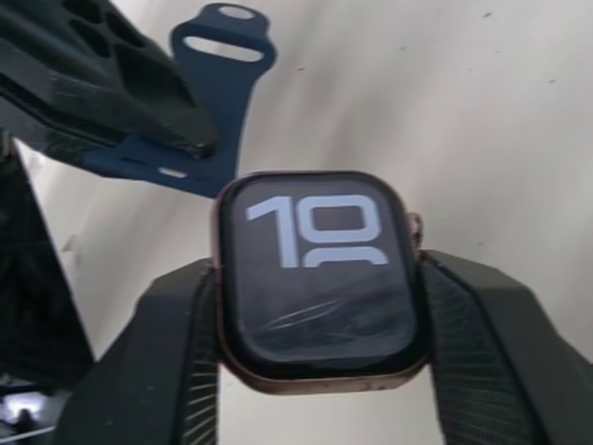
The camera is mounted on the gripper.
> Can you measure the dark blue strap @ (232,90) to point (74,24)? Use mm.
They're about 36mm apart.
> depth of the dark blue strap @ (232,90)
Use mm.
About 125mm from the camera.
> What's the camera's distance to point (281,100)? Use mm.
Somewhere near 238mm.
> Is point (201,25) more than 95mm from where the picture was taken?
Yes.
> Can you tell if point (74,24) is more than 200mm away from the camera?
No.
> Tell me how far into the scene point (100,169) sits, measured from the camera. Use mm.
107mm or so.
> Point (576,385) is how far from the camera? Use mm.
Estimated at 65mm.
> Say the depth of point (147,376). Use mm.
It's 65mm away.
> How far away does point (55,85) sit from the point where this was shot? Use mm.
Roughly 101mm.
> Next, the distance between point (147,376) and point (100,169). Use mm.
Roughly 54mm.
